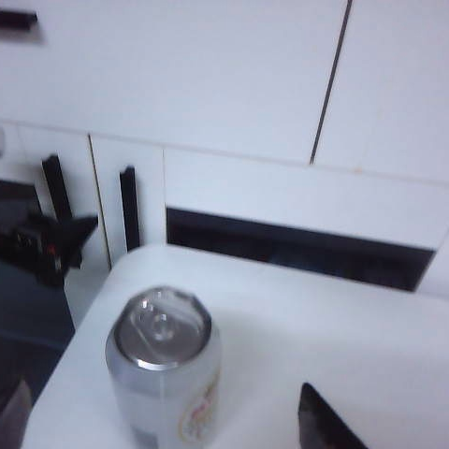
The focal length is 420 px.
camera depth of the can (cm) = 22
